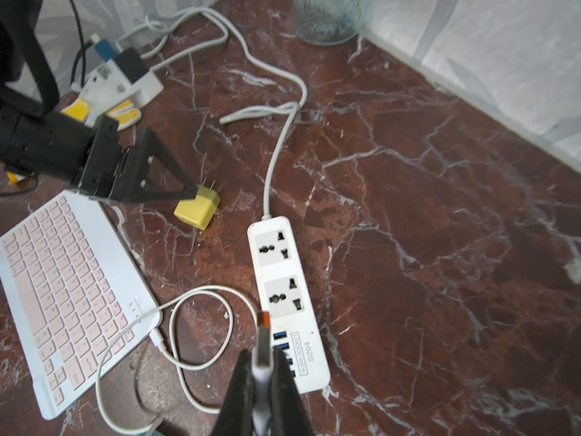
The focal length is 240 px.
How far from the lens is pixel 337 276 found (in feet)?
0.931

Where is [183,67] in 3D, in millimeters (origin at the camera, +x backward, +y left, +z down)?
(-417, 192, -251)

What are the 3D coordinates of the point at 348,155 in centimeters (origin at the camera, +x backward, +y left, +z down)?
(-34.3, -7.5, -7.8)

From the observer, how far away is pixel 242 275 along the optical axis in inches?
11.16

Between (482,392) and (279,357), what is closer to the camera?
(279,357)

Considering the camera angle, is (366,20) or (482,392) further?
(366,20)

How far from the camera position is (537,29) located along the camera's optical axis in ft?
1.042

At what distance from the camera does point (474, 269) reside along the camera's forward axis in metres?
0.288

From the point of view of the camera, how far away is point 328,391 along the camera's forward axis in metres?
0.243

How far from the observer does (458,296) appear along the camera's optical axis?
277 millimetres

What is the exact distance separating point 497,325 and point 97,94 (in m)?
0.448

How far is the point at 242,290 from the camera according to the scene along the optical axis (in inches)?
10.89

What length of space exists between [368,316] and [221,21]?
0.522 metres

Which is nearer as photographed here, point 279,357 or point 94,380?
point 279,357

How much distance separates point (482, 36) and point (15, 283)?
2.222 ft

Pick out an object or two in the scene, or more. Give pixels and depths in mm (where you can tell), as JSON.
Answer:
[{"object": "white cable", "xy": [184, 298]}, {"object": "power strip", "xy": [287, 298], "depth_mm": 245}, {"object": "pink keyboard", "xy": [69, 278], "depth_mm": 276}]

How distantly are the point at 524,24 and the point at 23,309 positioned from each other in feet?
2.219

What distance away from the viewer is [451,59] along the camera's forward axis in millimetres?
395
